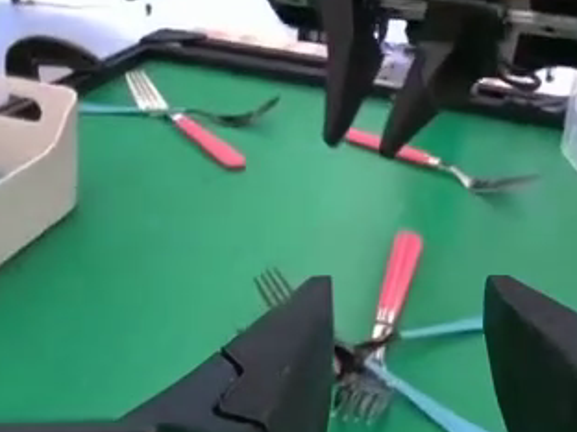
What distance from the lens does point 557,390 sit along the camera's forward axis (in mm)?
74

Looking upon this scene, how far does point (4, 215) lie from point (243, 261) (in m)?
0.144

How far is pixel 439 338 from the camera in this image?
0.341 metres

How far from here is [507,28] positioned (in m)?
0.270

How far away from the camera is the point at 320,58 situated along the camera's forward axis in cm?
74.0

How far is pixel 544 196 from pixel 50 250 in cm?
38.3

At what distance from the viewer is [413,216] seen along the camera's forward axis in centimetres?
45.7

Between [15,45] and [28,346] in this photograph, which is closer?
[28,346]

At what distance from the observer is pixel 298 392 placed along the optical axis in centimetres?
7.4

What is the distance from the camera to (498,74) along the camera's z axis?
292 mm

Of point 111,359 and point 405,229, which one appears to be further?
point 405,229

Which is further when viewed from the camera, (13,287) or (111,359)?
(13,287)

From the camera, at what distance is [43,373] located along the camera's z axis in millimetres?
315

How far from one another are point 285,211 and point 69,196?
0.152 m

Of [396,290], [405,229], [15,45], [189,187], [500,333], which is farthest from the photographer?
[15,45]

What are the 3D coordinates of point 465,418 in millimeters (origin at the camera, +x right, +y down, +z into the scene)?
(88, 101, 293)

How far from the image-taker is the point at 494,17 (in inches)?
10.09

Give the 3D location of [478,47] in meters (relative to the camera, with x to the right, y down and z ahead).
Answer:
(0.091, -0.081, 0.277)

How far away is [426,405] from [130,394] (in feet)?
0.479

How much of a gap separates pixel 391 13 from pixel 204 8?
4377 millimetres

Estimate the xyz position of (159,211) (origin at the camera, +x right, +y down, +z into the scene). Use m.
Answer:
(-0.092, -0.004, 0.450)

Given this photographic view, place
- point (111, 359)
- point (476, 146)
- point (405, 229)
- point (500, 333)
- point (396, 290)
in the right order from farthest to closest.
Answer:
point (476, 146) > point (405, 229) > point (396, 290) > point (111, 359) > point (500, 333)

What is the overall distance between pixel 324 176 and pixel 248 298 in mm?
169
